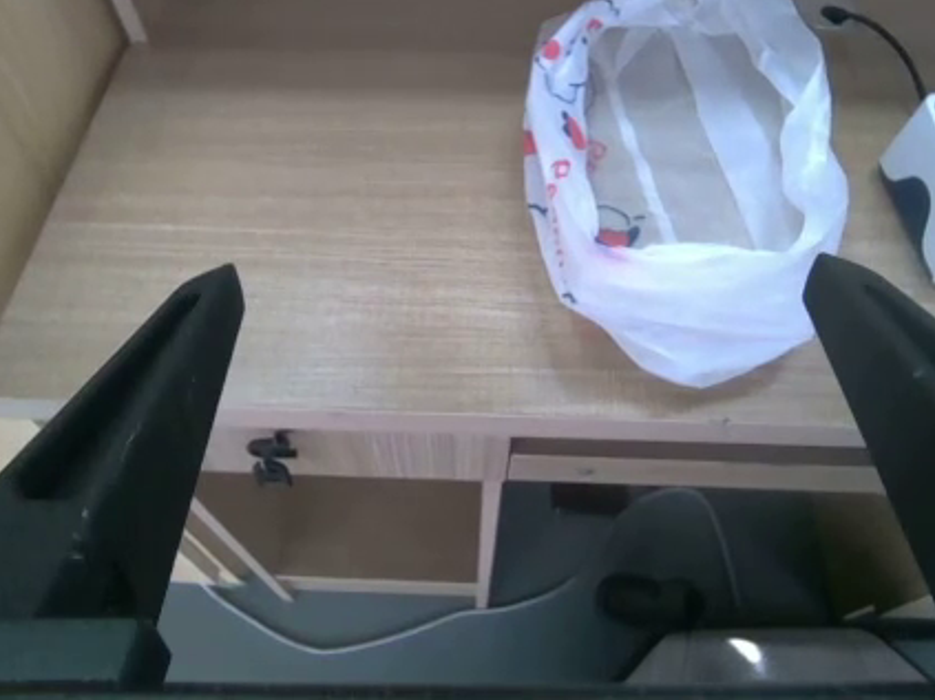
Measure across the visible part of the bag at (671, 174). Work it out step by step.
True size: about 20.6 cm
Endpoints: (530, 200), (830, 146)
Size in pixels = sqrt((830 - 530)^2 + (200 - 146)^2) = 305 px
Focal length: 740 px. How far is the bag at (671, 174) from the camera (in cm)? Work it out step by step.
Depth = focal length * true size / size in pixels = 740 * 20.6 / 305 = 50.0 cm
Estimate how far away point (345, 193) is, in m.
0.508
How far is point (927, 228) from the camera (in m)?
0.466
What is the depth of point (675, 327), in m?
0.389
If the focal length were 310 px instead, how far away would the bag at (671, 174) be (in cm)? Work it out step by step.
Depth = focal length * true size / size in pixels = 310 * 20.6 / 305 = 20.9 cm
